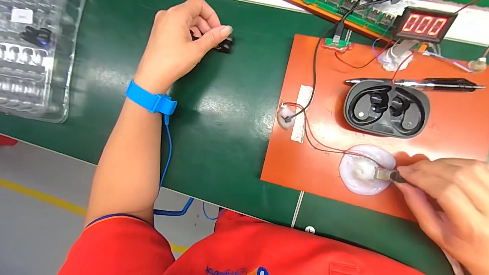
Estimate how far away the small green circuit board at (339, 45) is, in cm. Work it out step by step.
Edge pixels: (324, 40), (350, 44)
Actual span ≈ 3.3 cm
Span in pixels = √((350 − 324)² + (44 − 40)²) = 26 px
Focal length ≈ 210 px
Depth = focal length × actual span ÷ span in pixels = 210 × 3.3 ÷ 26 = 26.7 cm
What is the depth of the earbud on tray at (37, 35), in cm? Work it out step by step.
Edge pixels: (19, 34), (50, 38)
Actual span ≈ 4.7 cm
Span in pixels = √((50 − 19)² + (38 − 34)²) = 31 px
Depth = focal length × actual span ÷ span in pixels = 210 × 4.7 ÷ 31 = 31.8 cm
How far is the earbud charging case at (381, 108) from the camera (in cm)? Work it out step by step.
Edge pixels: (344, 101), (429, 113)
Actual span ≈ 10.3 cm
Span in pixels = √((429 − 344)² + (113 − 101)²) = 86 px
Depth = focal length × actual span ÷ span in pixels = 210 × 10.3 ÷ 86 = 25.2 cm
